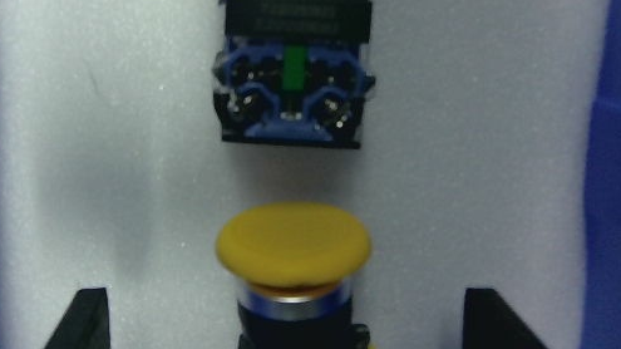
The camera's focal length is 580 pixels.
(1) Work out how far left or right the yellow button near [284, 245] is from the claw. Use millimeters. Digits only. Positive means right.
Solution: -3
